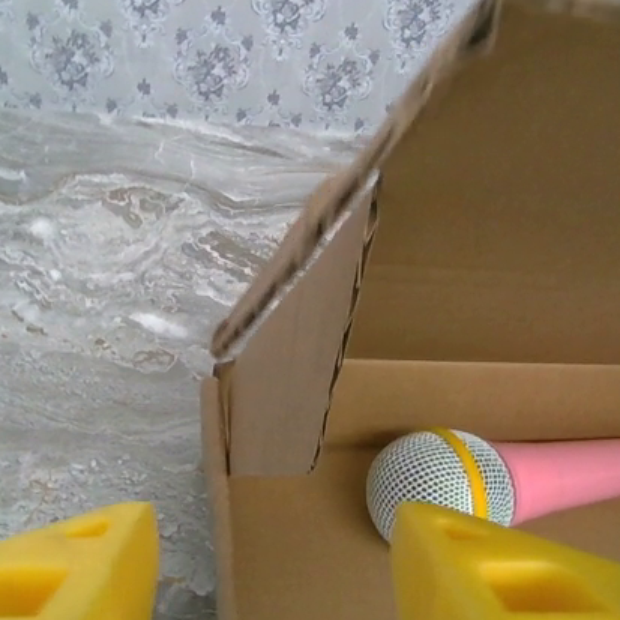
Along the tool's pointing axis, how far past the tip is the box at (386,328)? Roughly 11.2 centimetres.
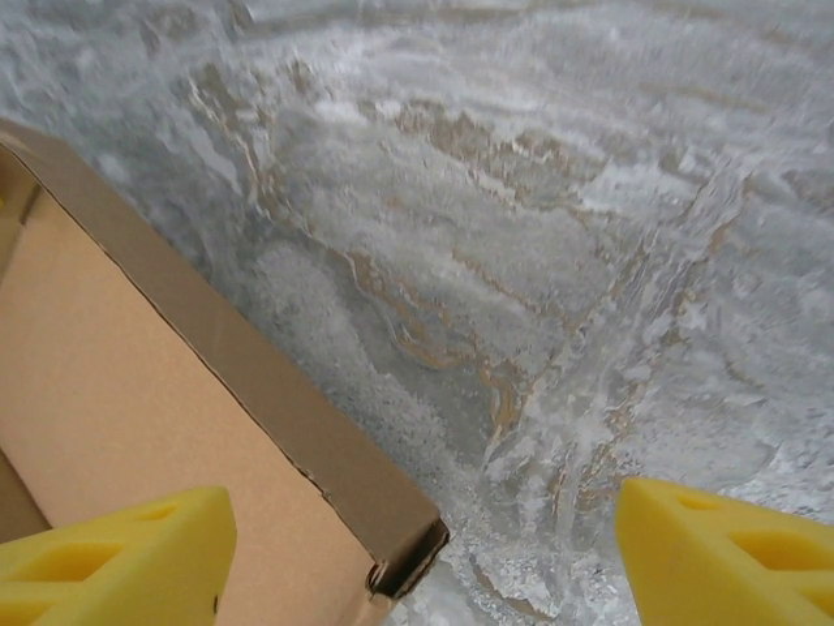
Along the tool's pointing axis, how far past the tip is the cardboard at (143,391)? Roughly 12.7 centimetres.
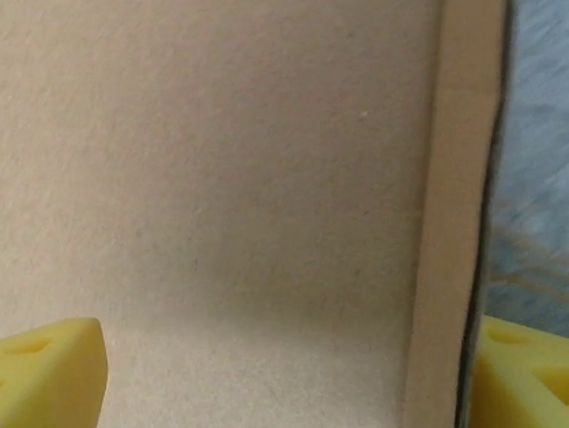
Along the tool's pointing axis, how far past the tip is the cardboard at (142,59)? Roughly 4.8 centimetres.
